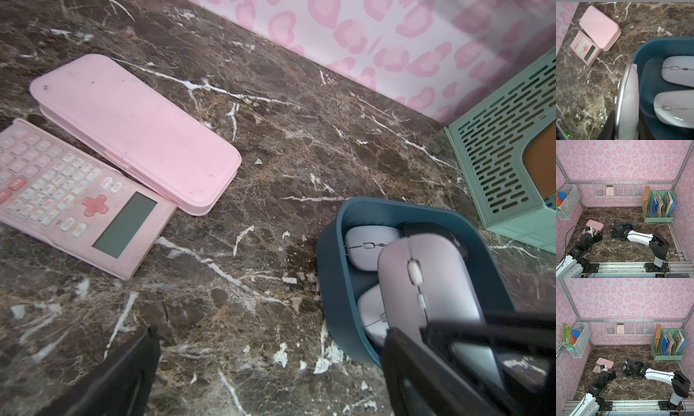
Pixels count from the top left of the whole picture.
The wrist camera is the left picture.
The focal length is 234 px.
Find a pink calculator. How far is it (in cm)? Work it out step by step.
Position in the image: (51, 195)
Endpoints: (36, 238), (79, 149)
Apparent size = sqrt((79 - 36)^2 + (238 - 149)^2) = 99 px
Physical size ≈ 8.3 cm
Depth = focal length * physical size / apparent size = 234 * 8.3 / 99 = 19.6 cm
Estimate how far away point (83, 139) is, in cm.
23.3
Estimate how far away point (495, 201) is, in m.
0.447
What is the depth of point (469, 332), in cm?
13.7
